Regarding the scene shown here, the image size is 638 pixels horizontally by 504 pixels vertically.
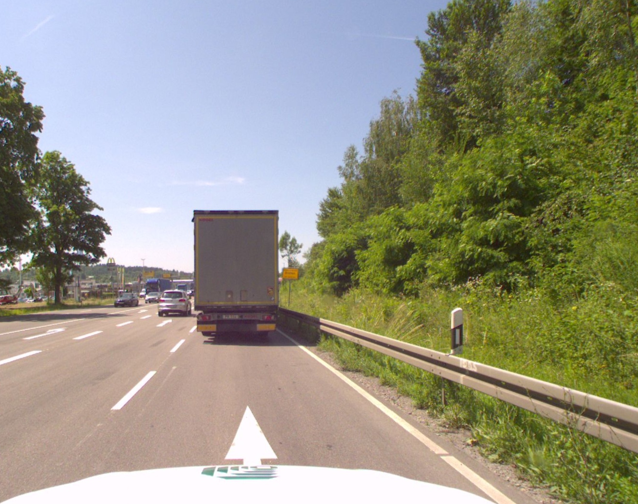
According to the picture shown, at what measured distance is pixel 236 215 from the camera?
13.9 meters

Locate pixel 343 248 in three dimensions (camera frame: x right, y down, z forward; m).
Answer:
(1.14, -0.13, 28.37)

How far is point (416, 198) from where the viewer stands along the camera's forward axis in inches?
982

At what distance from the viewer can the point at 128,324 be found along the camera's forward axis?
20390 mm

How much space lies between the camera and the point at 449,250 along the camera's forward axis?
670 inches

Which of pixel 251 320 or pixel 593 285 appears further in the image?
pixel 251 320

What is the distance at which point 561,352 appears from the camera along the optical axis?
859 cm

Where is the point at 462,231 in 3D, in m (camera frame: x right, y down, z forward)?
(4.17, -0.57, 15.54)

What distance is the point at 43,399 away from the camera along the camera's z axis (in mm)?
6042

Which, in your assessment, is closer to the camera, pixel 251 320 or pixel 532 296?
pixel 532 296

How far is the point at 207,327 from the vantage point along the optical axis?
13.5 m

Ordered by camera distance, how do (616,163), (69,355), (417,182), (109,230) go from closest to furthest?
(69,355) < (616,163) < (417,182) < (109,230)

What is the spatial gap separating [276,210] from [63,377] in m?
7.92

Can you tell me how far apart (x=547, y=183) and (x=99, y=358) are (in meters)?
12.7

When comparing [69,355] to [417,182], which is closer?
[69,355]

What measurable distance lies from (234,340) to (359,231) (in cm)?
1615

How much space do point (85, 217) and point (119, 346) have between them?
151ft

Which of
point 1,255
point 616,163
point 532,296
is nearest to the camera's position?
point 532,296

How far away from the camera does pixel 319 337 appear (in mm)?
13839

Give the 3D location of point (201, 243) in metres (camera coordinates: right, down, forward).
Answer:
(-3.58, -0.26, 13.56)

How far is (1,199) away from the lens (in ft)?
87.5

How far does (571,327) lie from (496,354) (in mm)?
1272

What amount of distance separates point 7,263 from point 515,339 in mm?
56926
